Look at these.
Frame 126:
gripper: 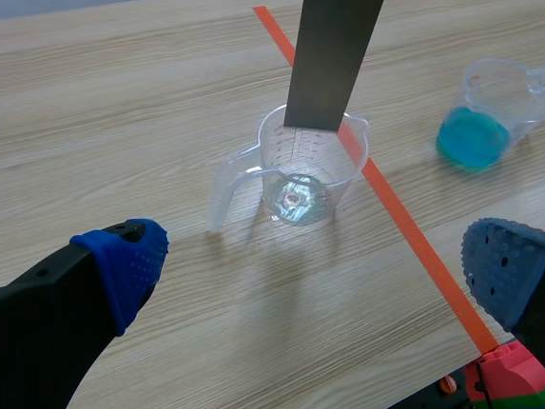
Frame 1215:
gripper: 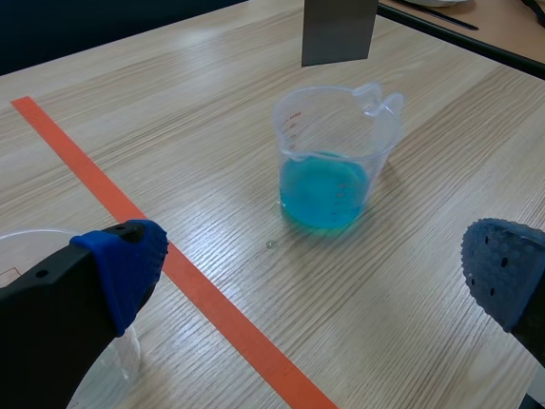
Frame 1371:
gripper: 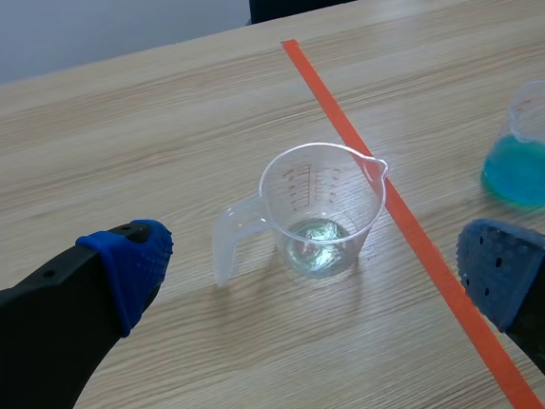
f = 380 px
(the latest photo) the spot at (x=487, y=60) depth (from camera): 49.2cm
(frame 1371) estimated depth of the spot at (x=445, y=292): 31.1cm
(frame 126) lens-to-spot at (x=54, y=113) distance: 42.3cm
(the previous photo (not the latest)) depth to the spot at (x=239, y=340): 24.6cm
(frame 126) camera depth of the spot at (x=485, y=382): 29.5cm
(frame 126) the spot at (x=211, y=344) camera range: 30.3cm
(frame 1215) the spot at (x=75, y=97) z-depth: 43.7cm
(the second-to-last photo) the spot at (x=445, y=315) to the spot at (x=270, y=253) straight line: 13.8cm
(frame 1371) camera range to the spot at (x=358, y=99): 46.1cm
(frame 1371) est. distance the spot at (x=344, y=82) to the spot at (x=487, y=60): 19.7cm
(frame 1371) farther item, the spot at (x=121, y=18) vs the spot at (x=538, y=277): the spot at (x=121, y=18)
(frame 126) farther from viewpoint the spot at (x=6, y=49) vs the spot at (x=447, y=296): the spot at (x=6, y=49)
